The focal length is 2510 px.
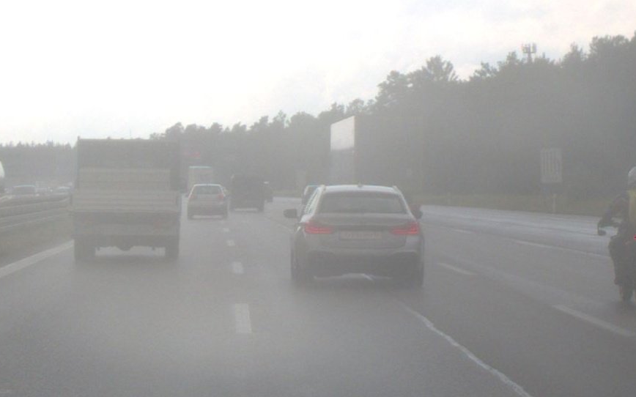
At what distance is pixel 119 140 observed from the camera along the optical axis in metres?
47.9

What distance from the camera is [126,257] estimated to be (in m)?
45.4

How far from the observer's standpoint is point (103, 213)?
148ft

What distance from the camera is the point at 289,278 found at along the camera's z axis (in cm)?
3397

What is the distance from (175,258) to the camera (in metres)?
45.5
